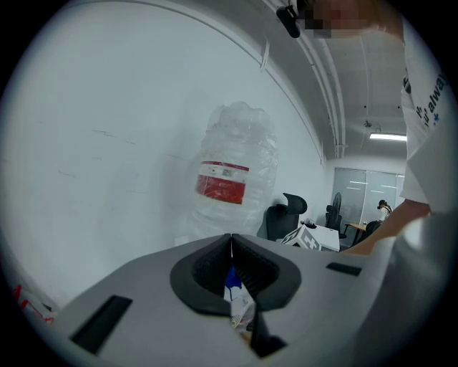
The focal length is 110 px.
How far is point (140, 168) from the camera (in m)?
0.306
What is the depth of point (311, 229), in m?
1.062
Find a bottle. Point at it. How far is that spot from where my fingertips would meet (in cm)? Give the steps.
Where the fingertips would meet: at (236, 231), depth ≈ 11.0 cm
Bottle: at (232, 179), depth ≈ 26.0 cm
Forward = object depth - fingertip depth = 26.0 - 11.0 = 15.0 cm
Right of the fingertips ≈ 0.1 cm
Down from the fingertips ≈ -5.8 cm
Total distance = √(forward² + right² + down²) = √(15.0² + 0.1² + (-5.8)²) = 16.1 cm
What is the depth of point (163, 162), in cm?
35.1
